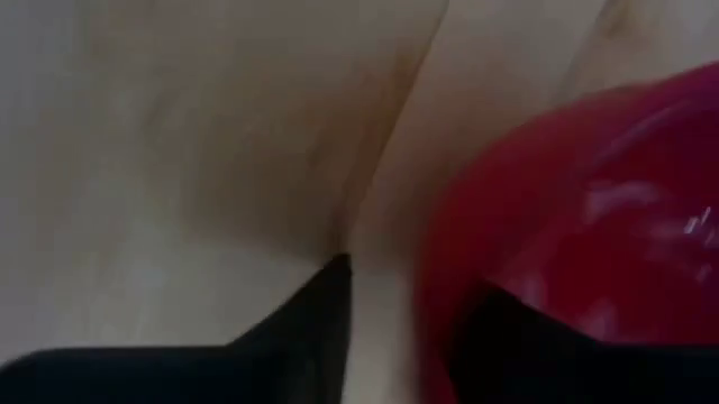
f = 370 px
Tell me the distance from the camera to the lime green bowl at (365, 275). no lime green bowl visible
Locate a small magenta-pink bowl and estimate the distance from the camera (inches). (584, 213), 4.4 in
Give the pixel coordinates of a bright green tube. no bright green tube in view
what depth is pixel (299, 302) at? ~2.8 in
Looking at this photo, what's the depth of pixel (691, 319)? ~4.9 in
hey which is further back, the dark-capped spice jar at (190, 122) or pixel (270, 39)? dark-capped spice jar not found
